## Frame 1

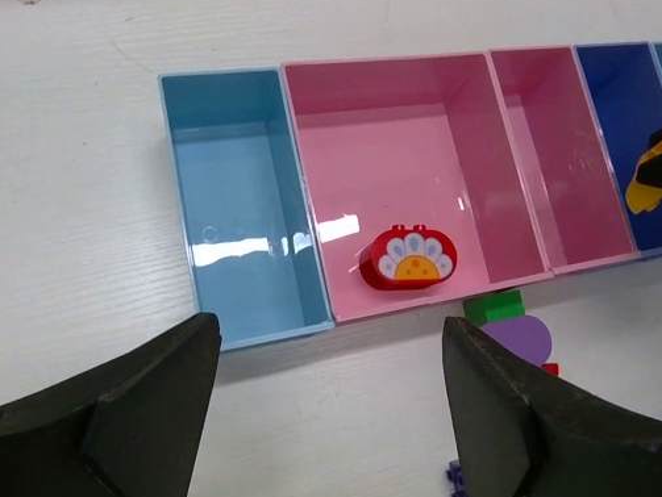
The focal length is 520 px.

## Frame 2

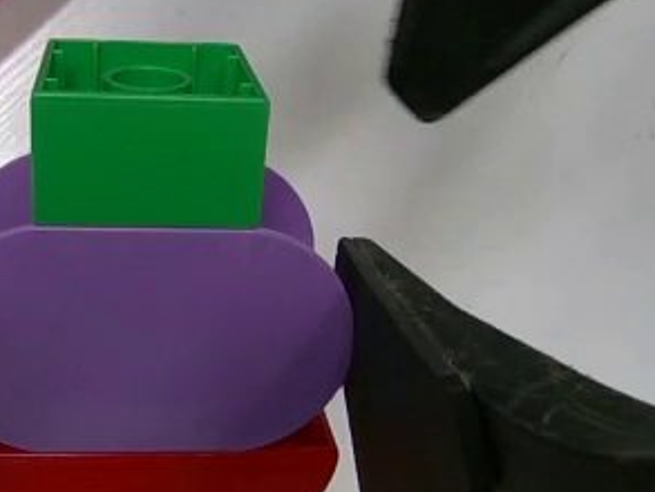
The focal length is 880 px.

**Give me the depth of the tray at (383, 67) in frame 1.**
35.6 cm

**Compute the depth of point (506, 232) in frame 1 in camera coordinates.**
37.2 cm

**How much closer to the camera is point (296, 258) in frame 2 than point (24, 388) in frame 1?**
19.3 cm

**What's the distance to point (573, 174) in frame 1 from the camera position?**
40.0 cm

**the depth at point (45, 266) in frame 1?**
34.0 cm

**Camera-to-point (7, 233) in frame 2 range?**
11.6 cm

